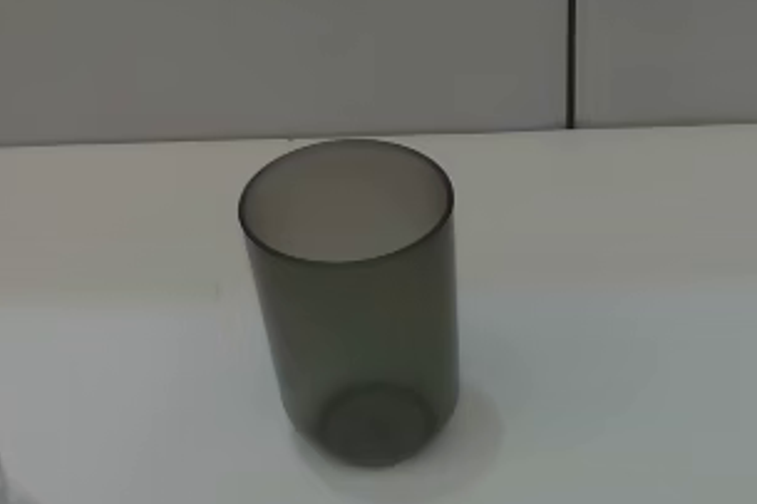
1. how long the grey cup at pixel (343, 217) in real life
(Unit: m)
About 0.115 metres.
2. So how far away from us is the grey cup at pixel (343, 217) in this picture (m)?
About 0.533 metres.
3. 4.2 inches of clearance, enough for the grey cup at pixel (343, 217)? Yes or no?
Yes.
